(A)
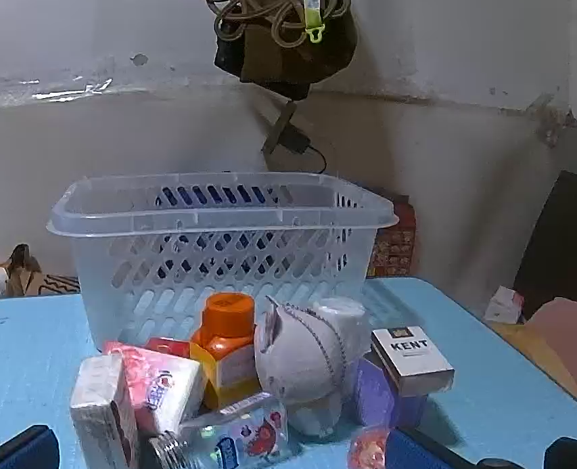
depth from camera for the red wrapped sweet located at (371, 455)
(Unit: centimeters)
In this image, the depth of the red wrapped sweet located at (371, 455) is roughly 26.0 cm.
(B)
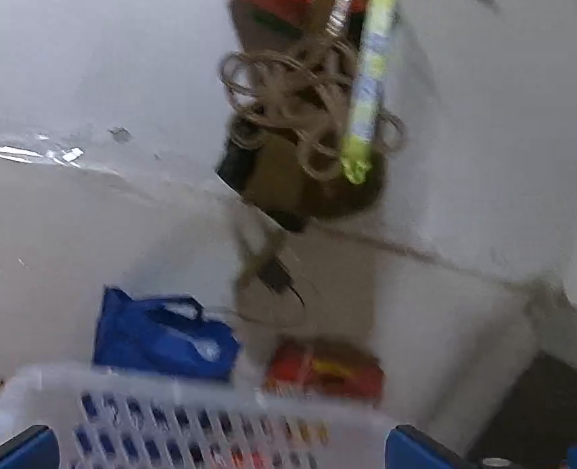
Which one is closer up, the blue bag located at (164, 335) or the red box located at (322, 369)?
Between the blue bag located at (164, 335) and the red box located at (322, 369), the lens is nearest to the blue bag.
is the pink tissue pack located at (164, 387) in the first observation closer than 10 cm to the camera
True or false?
False.
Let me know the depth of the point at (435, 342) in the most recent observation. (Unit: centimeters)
The point at (435, 342) in the most recent observation lies at roughly 115.9 cm from the camera.
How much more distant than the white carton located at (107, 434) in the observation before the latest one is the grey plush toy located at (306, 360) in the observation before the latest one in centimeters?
The grey plush toy located at (306, 360) in the observation before the latest one sits deeper in the scene than the white carton located at (107, 434) in the observation before the latest one, by 5.9 cm.
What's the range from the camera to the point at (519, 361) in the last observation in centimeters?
The camera's distance to the point at (519, 361) in the last observation comes out to 126.3 cm.
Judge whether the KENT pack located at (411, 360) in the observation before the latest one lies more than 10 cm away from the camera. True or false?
True.
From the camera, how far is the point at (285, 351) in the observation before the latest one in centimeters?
The point at (285, 351) in the observation before the latest one appears at a camera distance of 28.5 cm.
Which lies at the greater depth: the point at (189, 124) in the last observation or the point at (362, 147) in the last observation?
Of the pair the point at (189, 124) in the last observation and the point at (362, 147) in the last observation, the one farther out is the point at (189, 124) in the last observation.
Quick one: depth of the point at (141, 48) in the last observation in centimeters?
Seen from the camera, the point at (141, 48) in the last observation lies at a depth of 86.7 cm.
